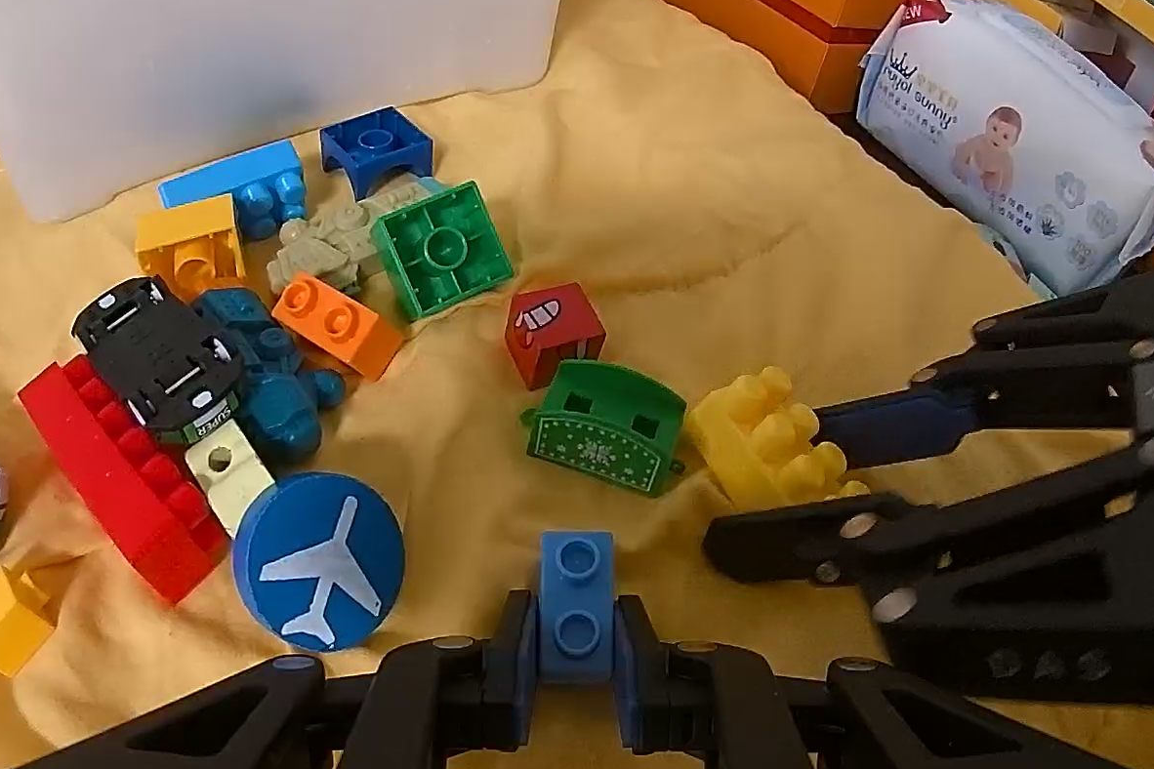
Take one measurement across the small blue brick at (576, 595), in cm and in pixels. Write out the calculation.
True size ≈ 3.1 cm
Endpoints: (576, 532), (576, 685)
Size in the image = 685 - 532 = 153 px
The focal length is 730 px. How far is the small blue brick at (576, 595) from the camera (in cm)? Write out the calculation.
Distance = focal length · true size / size in the image = 730 · 3.1 / 153 = 14.8 cm
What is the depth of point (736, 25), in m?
0.341
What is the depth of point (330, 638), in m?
0.145
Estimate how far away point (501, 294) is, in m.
0.207
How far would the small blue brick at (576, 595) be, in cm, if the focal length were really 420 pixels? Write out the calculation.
Distance = focal length · true size / size in the image = 420 · 3.1 / 153 = 8.5 cm
